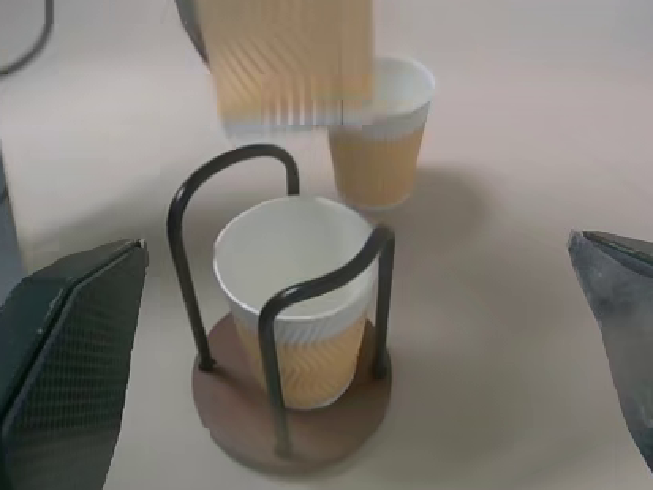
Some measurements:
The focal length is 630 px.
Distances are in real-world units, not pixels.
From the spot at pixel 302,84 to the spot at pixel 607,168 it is 33.1 cm.
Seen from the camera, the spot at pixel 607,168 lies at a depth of 43.2 cm.
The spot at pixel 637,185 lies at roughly 42.1 cm from the camera.
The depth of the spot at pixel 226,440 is 29.0 cm.
